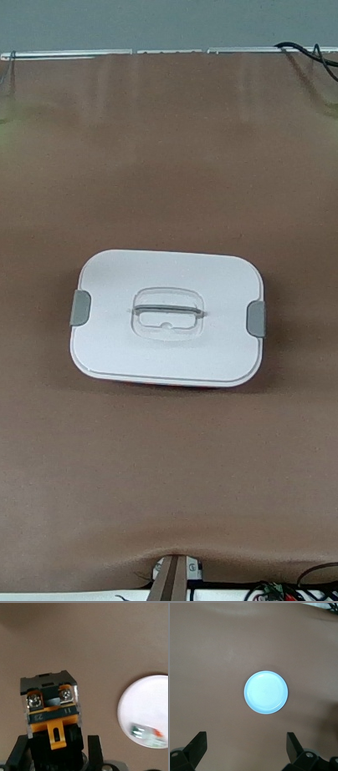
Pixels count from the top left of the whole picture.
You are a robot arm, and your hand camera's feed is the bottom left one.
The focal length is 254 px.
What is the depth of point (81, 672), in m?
0.62
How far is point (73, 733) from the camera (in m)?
0.13
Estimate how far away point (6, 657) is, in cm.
62.7
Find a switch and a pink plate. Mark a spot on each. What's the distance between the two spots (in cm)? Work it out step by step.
Switch: at (49, 707), depth ~ 13.5 cm
Pink plate: at (162, 698), depth ~ 60.5 cm
Offset in the image plane ~ 23.4 cm
Depth offset = 60.5 - 13.5 = 47.0 cm
Straight-line distance = sqrt(offset in the image plane**2 + depth offset**2) = sqrt(23.4**2 + 47.0**2) = 52.5 cm
